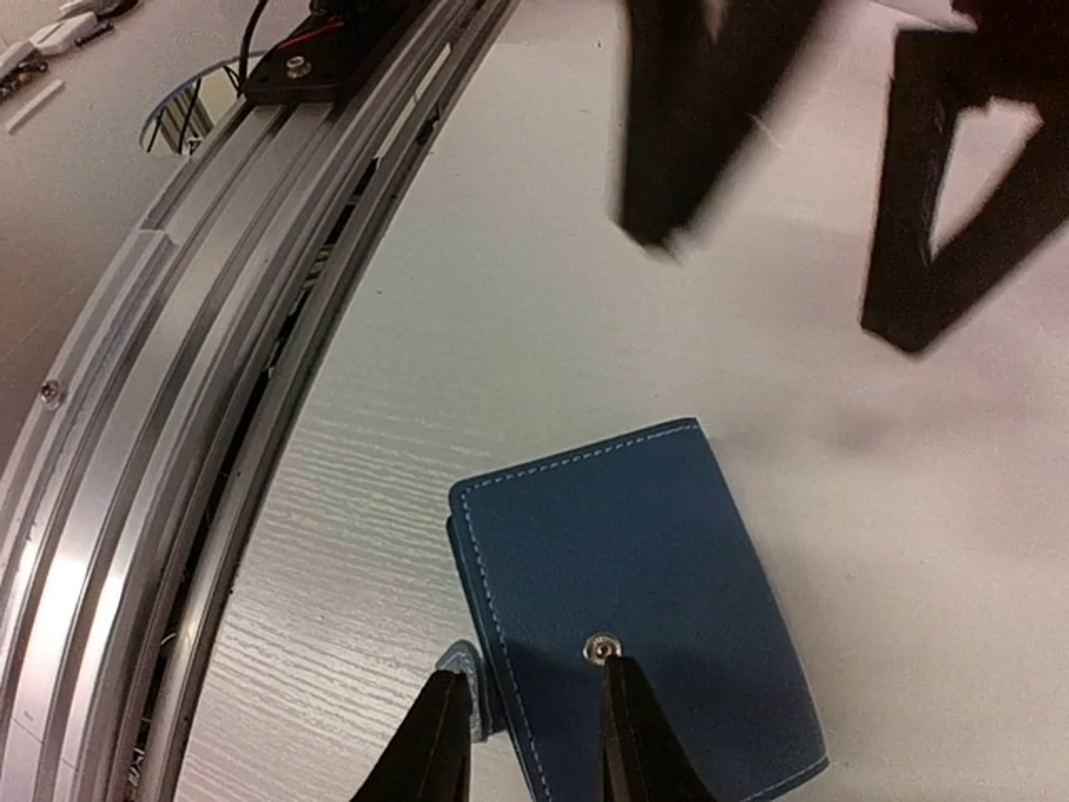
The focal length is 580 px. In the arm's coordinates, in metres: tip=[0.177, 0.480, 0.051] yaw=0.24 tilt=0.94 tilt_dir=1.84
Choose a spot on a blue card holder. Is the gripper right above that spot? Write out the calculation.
Blue card holder: at (618, 535)
Going straight down, the gripper lands at: (525, 690)
Error right in the picture ≈ 0.025 m
Error up in the picture ≈ 0.037 m
Picture right, in the arm's axes = (cos(yaw), sin(yaw)) = (cos(0.24), sin(0.24)) = (0.971, 0.238)
Picture up, in the arm's axes = (-sin(yaw), cos(yaw)) = (-0.238, 0.971)
Move = error right × picture right + error up × picture up = 0.025 × (0.971, 0.238) + 0.037 × (-0.238, 0.971) = (0.015, 0.042) m
Goal = tip + move = (0.177, 0.480) + (0.015, 0.042) = (0.192, 0.522) m
Distance to move = √(0.015² + 0.042²) = 0.045 m
Lined up (within 0.02 m)? 0.045 ≥ 0.02, so no
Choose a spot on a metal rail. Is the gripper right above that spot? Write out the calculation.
Metal rail: at (154, 438)
Going straight down, the gripper lands at: (525, 690)
Error right in the picture ≈ -0.129 m
Error up in the picture ≈ 0.074 m
Picture right, in the arm's axes = (cos(yaw), sin(yaw)) = (cos(0.24), sin(0.24)) = (0.971, 0.238)
Picture up, in the arm's axes = (-sin(yaw), cos(yaw)) = (-0.238, 0.971)
Move = error right × picture right + error up × picture up = -0.129 × (0.971, 0.238) + 0.074 × (-0.238, 0.971) = (-0.143, 0.041) m
Goal = tip + move = (0.177, 0.480) + (-0.143, 0.041) = (0.034, 0.521) m
Distance to move = √((-0.143)² + 0.041²) = 0.149 m
Lined up (within 0.02 m)? 0.149 ≥ 0.02, so no
